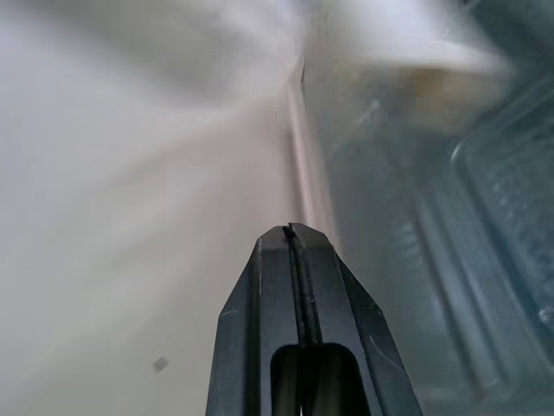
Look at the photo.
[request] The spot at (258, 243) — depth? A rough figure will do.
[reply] 8 cm
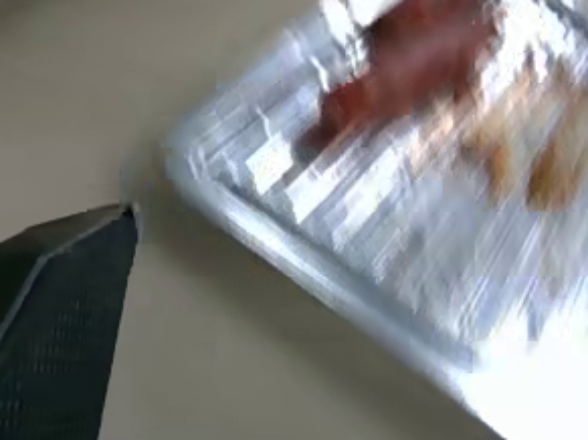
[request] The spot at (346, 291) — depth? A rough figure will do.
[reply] 19 cm
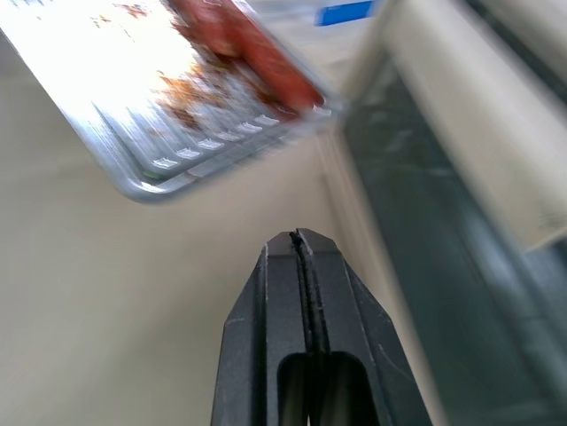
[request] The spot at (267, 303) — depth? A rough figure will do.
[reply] 7 cm
